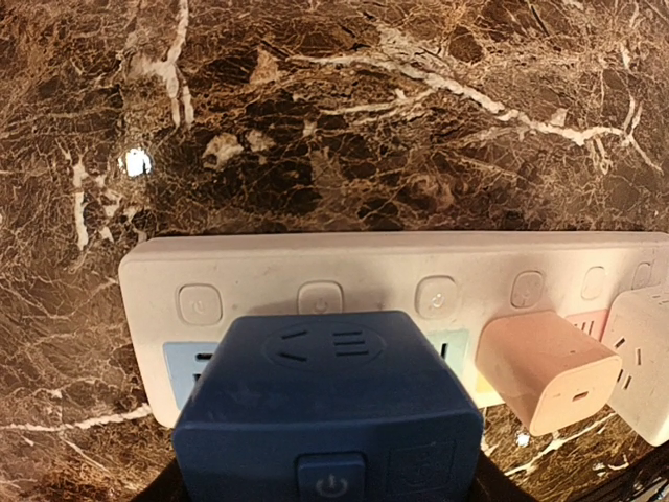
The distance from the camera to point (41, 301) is 141 mm.
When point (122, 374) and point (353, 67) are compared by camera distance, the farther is point (122, 374).
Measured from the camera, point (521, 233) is 143 mm away.
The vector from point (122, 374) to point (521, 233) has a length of 203 mm.
